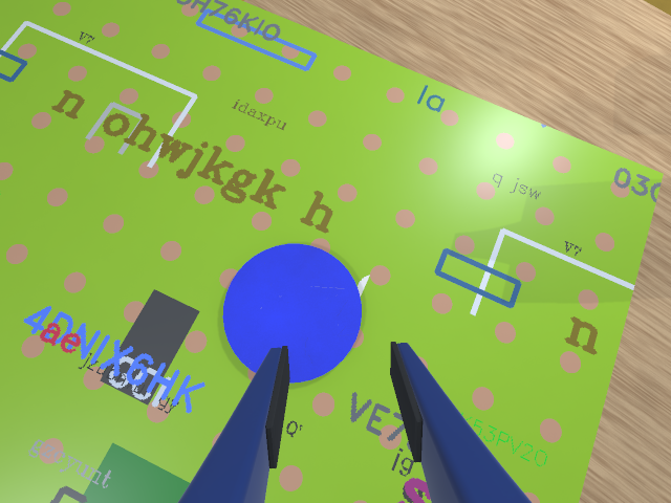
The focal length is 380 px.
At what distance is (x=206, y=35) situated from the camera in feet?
0.990

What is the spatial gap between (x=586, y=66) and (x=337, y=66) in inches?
7.94

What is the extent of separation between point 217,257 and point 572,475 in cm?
25.9

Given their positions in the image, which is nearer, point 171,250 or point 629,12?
point 171,250

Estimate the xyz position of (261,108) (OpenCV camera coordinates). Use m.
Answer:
(-0.055, -0.107, 0.287)

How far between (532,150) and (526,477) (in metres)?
0.221

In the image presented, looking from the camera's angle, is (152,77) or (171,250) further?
(152,77)

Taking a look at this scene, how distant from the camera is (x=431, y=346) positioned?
248mm

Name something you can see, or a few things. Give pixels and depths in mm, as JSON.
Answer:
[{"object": "coaster", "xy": [293, 309], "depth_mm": 246}]

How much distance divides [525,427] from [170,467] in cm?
21.6

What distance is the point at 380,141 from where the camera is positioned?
11.16 inches

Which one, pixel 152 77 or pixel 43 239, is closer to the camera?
pixel 43 239

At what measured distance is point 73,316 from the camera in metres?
0.244

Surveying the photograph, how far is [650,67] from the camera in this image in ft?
1.022

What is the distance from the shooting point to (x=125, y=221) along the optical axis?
261 mm

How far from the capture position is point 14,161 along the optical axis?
0.270 meters

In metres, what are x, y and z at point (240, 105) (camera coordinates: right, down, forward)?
(-0.071, -0.109, 0.287)

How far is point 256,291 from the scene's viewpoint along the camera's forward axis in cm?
24.8
